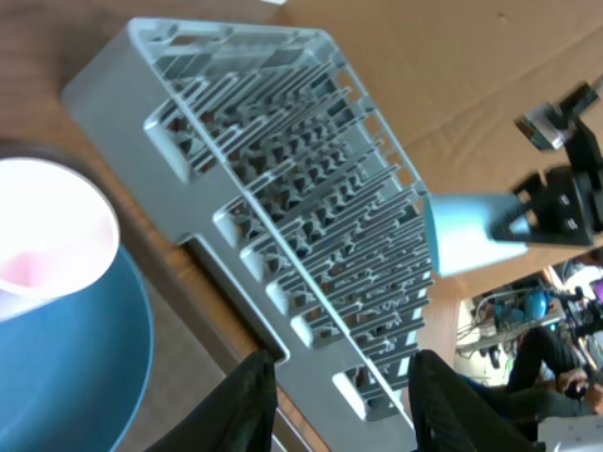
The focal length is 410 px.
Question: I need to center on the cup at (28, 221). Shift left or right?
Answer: The answer is left.

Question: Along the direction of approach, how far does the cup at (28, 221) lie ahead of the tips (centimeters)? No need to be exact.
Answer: About 14cm, forward only.

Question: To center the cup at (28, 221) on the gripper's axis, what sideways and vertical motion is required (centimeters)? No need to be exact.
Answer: Shift 18cm left and 3cm down.

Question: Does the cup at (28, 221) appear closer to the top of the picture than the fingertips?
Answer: Yes.

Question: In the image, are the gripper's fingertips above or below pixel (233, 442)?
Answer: In the image, the gripper's fingertips are above pixel (233, 442).

